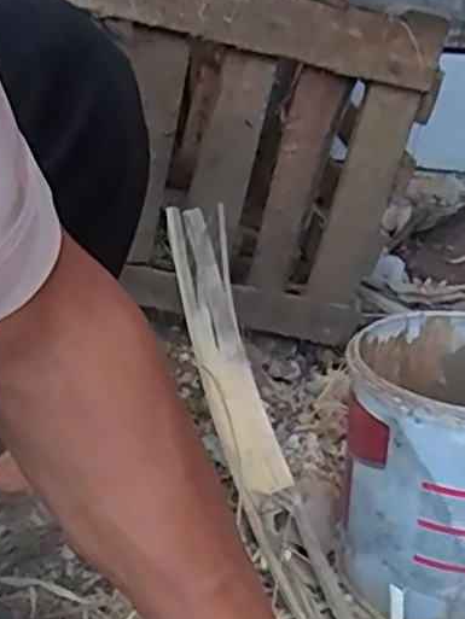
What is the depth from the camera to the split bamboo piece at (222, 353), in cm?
66.4
